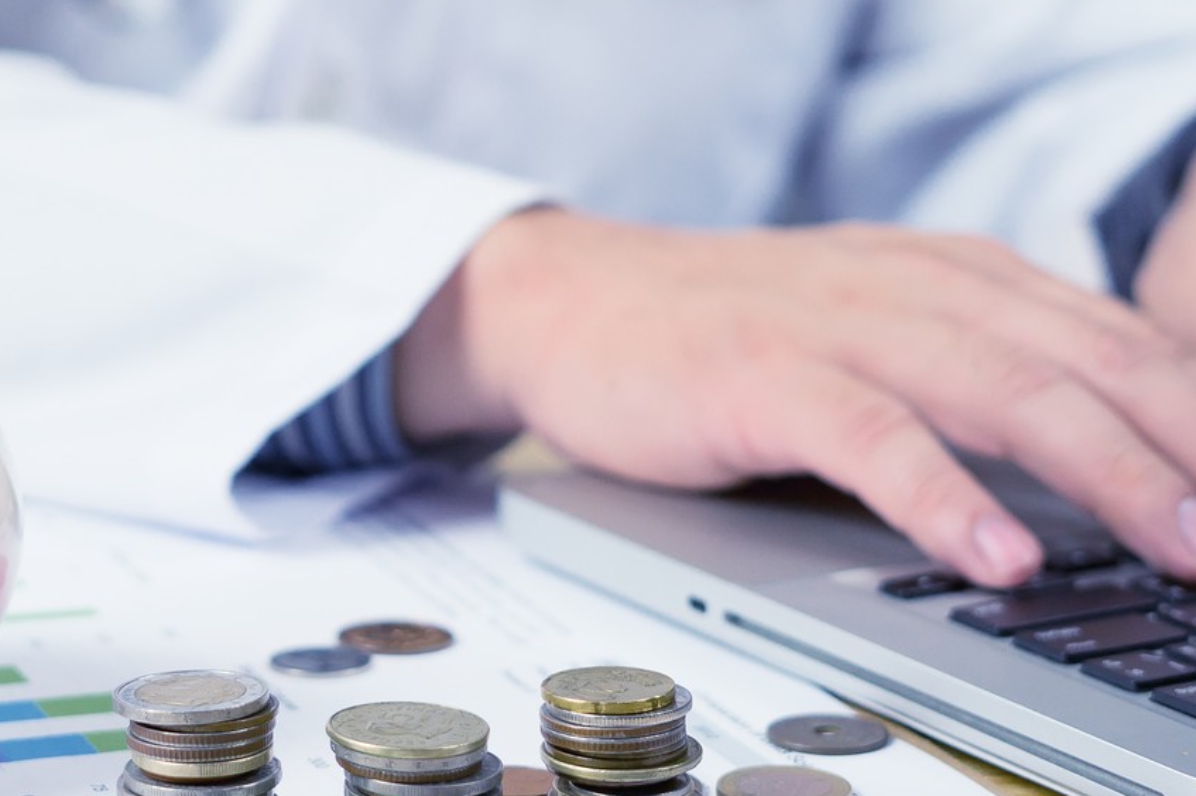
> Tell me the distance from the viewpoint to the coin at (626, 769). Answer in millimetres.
528 mm.
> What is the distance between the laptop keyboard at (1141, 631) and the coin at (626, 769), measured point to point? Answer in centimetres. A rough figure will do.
13 cm.
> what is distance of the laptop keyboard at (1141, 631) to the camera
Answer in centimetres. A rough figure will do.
61 cm.
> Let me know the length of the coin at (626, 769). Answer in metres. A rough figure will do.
0.02 m.
